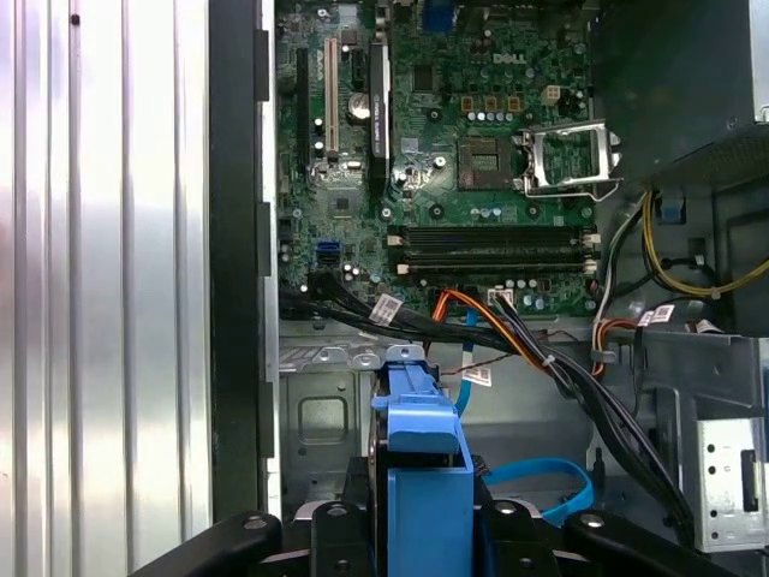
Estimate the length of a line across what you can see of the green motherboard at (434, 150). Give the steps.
Actual size ≈ 20.6 cm
Opposite edges: (434, 32), (436, 296)
Size in pixels = √((436 − 434)² + (296 − 32)²) = 264 px
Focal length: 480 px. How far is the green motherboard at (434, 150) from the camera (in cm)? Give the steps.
Depth = focal length × actual size / size in pixels = 480 × 20.6 / 264 = 37.5 cm
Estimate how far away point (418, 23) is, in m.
0.367
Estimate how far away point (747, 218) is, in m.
0.355
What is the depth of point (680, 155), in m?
0.284
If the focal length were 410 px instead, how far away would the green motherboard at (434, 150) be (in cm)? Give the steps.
Depth = focal length × actual size / size in pixels = 410 × 20.6 / 264 = 32.0 cm
